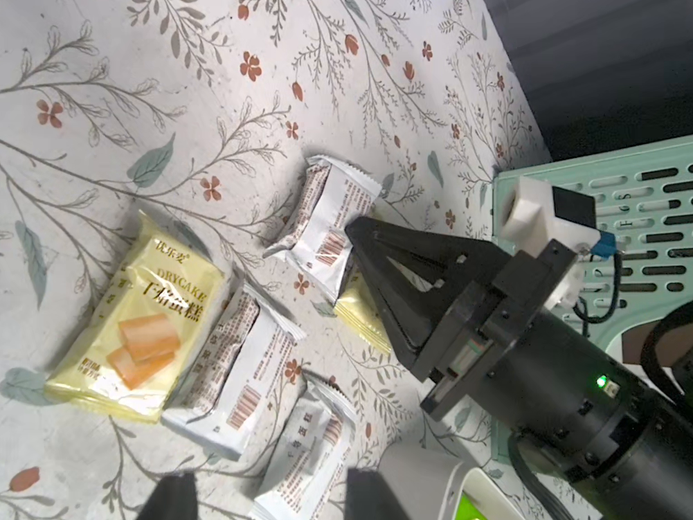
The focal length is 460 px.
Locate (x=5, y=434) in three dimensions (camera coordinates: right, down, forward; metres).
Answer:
(-0.135, 0.065, 0.167)

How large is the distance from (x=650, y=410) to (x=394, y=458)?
0.16 m

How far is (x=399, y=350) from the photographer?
0.26 meters

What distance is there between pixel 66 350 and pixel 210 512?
0.367 ft

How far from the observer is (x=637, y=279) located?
42.2 cm

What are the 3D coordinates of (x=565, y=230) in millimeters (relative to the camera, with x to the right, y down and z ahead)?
(122, -17, 296)

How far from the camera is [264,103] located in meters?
0.28

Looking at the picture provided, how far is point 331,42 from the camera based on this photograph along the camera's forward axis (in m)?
0.33

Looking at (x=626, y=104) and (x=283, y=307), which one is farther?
(x=626, y=104)

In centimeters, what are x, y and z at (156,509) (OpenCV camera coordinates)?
(-3.3, 4.0, 7.8)

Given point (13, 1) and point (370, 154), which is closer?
point (13, 1)

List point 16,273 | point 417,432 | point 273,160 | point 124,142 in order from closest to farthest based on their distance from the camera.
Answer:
1. point 16,273
2. point 124,142
3. point 273,160
4. point 417,432

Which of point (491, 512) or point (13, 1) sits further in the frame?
point (491, 512)

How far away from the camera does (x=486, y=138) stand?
511 mm

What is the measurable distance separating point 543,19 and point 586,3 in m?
0.04

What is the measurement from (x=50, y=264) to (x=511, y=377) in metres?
0.21

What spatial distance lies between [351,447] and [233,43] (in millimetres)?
254

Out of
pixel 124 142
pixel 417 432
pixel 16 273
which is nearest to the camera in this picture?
pixel 16 273

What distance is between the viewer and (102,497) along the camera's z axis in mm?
195

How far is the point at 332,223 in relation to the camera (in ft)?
0.94

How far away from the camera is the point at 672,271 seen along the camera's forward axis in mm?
410

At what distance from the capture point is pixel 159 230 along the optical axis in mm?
198

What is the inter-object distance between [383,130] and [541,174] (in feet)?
0.62
